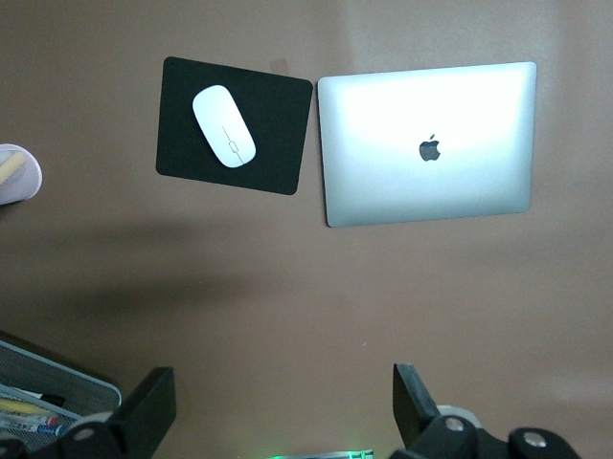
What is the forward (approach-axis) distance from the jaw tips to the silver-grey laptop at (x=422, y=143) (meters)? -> 0.38 meters
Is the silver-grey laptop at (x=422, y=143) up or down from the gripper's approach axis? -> up
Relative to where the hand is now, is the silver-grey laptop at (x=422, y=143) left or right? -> right
